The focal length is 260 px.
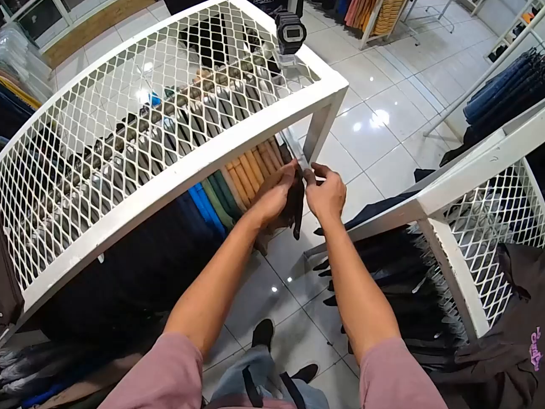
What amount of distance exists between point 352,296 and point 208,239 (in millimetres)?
348

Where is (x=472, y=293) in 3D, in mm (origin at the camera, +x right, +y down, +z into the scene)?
(319, 140, 305)

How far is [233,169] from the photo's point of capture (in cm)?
58.2

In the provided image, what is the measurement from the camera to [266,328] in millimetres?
1248

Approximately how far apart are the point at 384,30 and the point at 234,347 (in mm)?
2457

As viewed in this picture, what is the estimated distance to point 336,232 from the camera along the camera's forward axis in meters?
0.440

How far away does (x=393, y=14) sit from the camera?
58.41 inches

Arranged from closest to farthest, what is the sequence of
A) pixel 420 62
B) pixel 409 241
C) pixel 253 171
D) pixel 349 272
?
pixel 349 272, pixel 409 241, pixel 253 171, pixel 420 62

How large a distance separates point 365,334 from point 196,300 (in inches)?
10.20

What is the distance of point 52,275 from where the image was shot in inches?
11.60

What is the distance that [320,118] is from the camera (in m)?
0.509

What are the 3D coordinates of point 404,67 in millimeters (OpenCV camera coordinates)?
(1116, -1182, 1787)

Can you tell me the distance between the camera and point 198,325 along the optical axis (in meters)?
0.343

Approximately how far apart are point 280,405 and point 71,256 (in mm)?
534

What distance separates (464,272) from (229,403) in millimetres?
558

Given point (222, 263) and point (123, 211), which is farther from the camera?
point (222, 263)

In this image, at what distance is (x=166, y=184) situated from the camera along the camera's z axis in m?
0.342

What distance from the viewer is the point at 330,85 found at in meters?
0.386

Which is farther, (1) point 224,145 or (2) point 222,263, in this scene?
(2) point 222,263

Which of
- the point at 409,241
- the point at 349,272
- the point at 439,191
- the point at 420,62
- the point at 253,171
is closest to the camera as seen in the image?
the point at 439,191

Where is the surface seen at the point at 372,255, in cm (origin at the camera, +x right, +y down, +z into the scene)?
(24.8, 12.4, 60.0)

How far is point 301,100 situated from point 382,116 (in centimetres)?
514.2
